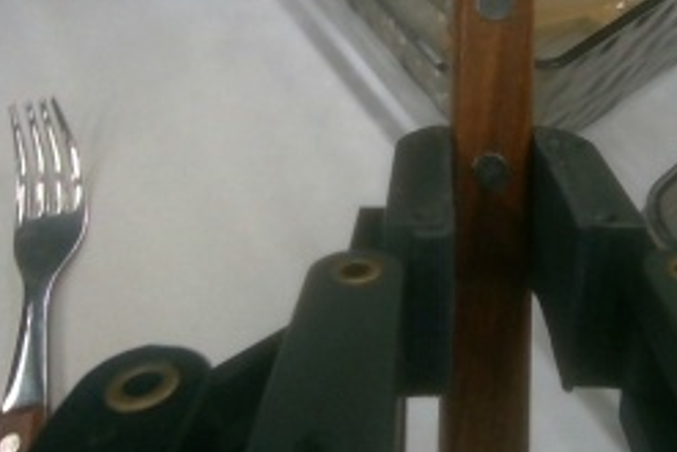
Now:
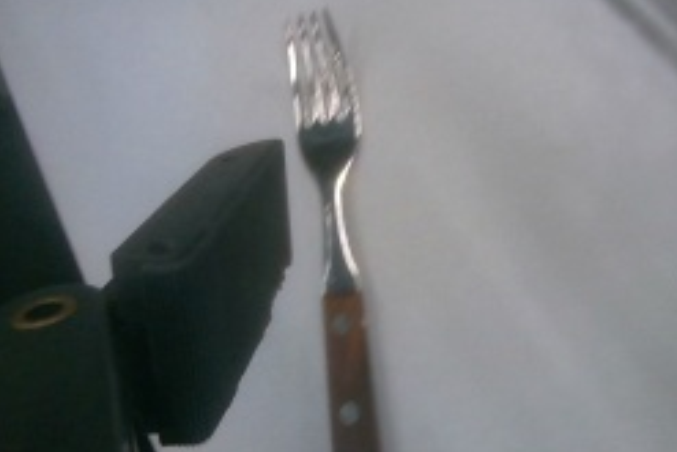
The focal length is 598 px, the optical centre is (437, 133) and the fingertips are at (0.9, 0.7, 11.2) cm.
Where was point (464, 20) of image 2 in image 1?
[213, 113]
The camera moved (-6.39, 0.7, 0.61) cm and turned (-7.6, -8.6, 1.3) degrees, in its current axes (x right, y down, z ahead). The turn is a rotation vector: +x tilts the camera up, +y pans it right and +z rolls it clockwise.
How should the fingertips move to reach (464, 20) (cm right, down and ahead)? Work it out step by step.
Same point in image 1: (213, 113)
Lens distortion: small
Without the rotation = (213, 113) rotated by (7.6, 8.6, -1.3) degrees = (307, 39)
Shift in x = 307 - 464 = -157 px
Pixels from centre = 307 - 437 = -130 px
Depth = (focal length * move right - pixels from centre * move ahead) / shift = (598 * (-6.39) - (-130) * 0.61) / (-157) = (-3821.22 - (-79.3)) / (-157) = -3741.92 / (-157) = 23.8 cm
Right of the camera = (x - centre x) * depth / focal length = (464 - 437) * 23.8 / 598 = 1.1 cm
Down from the camera = (y - centre y) * depth / focal length = (20 - 133) * 23.8 / 598 = -4.5 cm
Offset = (right, down, depth) - fingertips = (1.1, -4.5, 23.8) - (0.9, 0.7, 11.2) = (0.2, -5.2, 12.6) cm
Is that point where the fingertips would close? no
